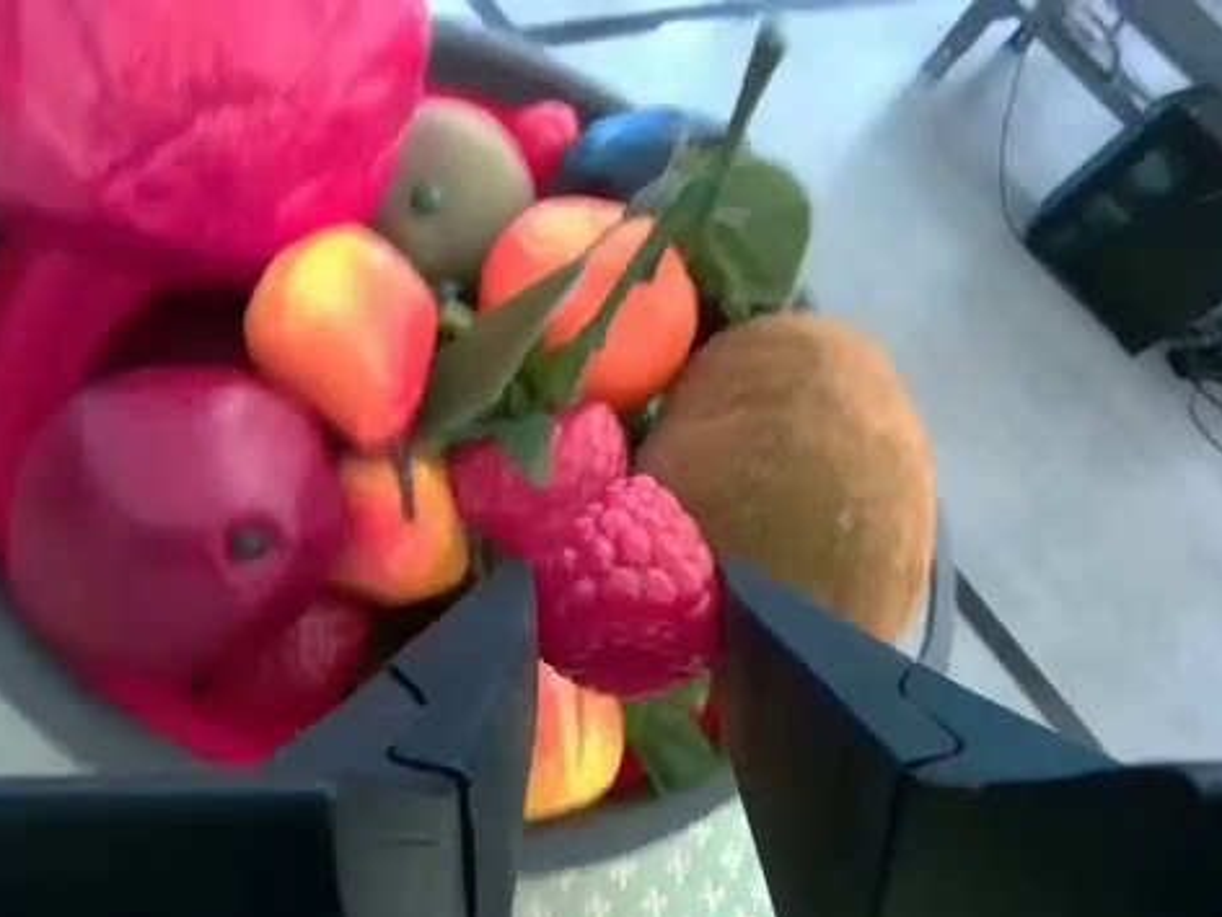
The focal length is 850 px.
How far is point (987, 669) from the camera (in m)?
1.617
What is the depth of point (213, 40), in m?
0.120
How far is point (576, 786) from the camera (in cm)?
13.2
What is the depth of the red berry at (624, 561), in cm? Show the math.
Physical span ≈ 2.7 cm
Edge pixels: (617, 481), (636, 695)
Span in pixels = √((636 - 617)² + (695 - 481)²) = 215 px
Distance = focal length × physical span / span in pixels = 850 × 2.7 / 215 = 10.7 cm
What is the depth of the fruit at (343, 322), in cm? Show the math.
Physical span ≈ 3.0 cm
Edge pixels: (269, 266), (424, 384)
Span in pixels = √((424 - 269)² + (384 - 266)²) = 195 px
Distance = focal length × physical span / span in pixels = 850 × 3.0 / 195 = 13.1 cm
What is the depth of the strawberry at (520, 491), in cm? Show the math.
Physical span ≈ 3.1 cm
Edge pixels: (462, 512), (628, 454)
Span in pixels = √((628 - 462)² + (512 - 454)²) = 176 px
Distance = focal length × physical span / span in pixels = 850 × 3.1 / 176 = 15.0 cm
